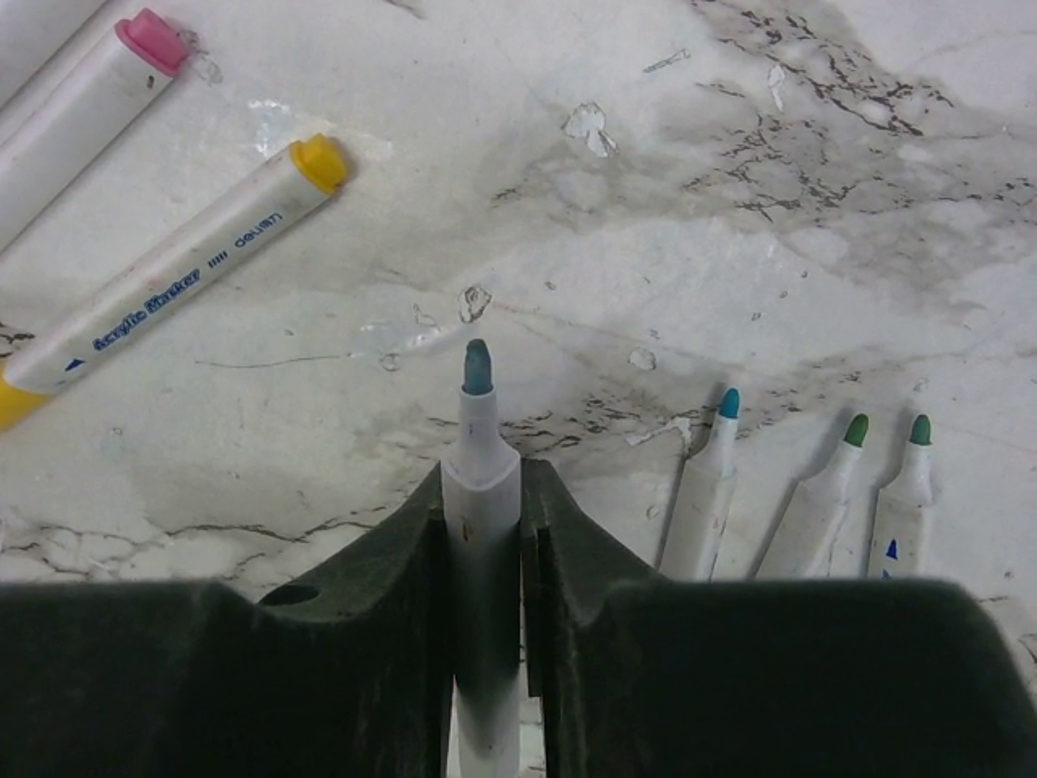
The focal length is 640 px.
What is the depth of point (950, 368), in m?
0.15
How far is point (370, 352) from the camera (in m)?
0.15
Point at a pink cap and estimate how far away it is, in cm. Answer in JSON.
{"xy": [146, 36], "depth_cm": 12.5}
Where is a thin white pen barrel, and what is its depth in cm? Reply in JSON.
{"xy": [276, 195], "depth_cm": 13.2}
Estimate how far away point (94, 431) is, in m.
0.16
